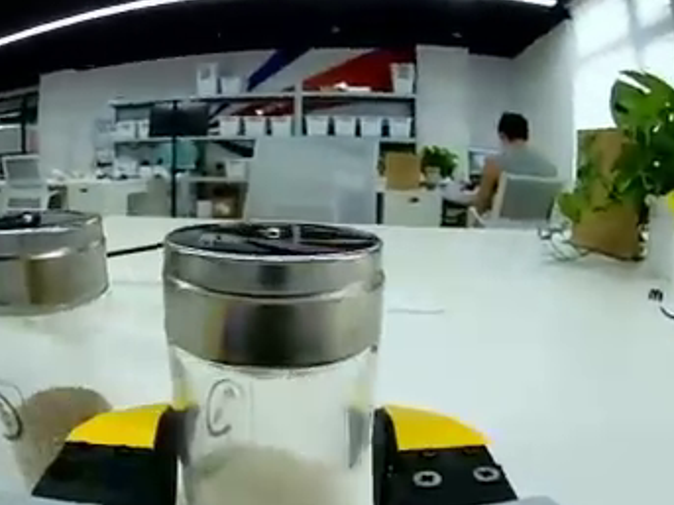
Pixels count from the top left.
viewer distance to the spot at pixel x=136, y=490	6cm
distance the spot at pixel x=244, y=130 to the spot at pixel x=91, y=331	534cm
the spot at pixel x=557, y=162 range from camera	394cm
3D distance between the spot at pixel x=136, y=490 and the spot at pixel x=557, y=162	468cm
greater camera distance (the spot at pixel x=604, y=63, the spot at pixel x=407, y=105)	The spot at pixel x=407, y=105
